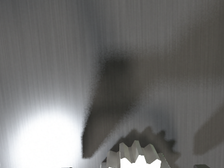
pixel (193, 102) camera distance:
13.5 cm.
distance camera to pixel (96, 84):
13.4 cm.
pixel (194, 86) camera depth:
13.4 cm.
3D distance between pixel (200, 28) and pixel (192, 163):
9.2 cm.
